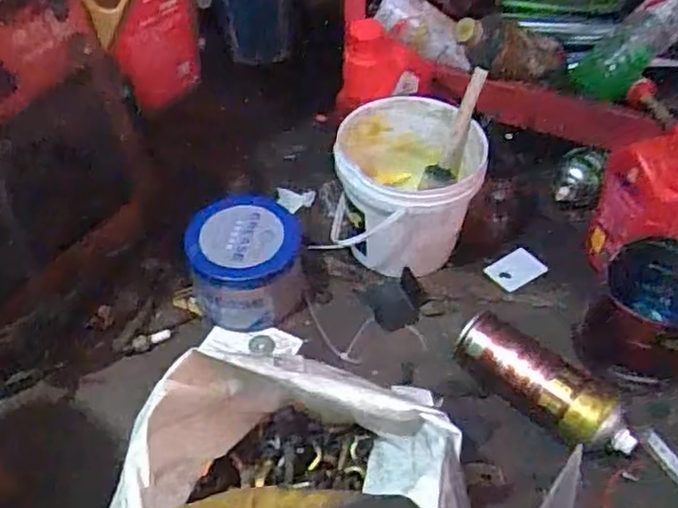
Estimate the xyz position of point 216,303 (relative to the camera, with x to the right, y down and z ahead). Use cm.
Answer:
(-13.2, 5.3, 73.1)

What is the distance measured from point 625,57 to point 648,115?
0.095 meters

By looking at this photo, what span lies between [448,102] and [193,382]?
461 millimetres

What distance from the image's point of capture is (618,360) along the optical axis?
2.276 ft

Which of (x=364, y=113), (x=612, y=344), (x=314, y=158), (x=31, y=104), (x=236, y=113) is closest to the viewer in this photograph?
(x=31, y=104)

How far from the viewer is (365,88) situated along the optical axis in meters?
0.798

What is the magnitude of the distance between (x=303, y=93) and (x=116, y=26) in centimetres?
28.8

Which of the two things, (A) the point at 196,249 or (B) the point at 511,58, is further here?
(B) the point at 511,58

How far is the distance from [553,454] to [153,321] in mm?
445

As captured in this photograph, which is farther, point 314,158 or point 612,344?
point 314,158

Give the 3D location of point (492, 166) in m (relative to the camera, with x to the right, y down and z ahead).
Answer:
(0.177, -0.101, 0.785)

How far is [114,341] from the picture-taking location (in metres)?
0.748

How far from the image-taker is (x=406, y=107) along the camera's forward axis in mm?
801

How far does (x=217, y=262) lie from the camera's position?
27.84 inches

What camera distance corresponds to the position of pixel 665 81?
84.9 centimetres

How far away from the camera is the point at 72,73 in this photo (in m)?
0.649

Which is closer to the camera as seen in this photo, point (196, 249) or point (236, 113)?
point (196, 249)

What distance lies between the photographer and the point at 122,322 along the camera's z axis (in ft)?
2.572

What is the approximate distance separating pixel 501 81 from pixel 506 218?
167mm

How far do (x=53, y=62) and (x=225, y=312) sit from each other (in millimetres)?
302

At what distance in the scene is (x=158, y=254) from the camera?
32.70 inches

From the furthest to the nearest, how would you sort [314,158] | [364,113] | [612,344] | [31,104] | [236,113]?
1. [236,113]
2. [314,158]
3. [364,113]
4. [612,344]
5. [31,104]

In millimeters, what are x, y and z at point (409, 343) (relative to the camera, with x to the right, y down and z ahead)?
(79, 100, 764)
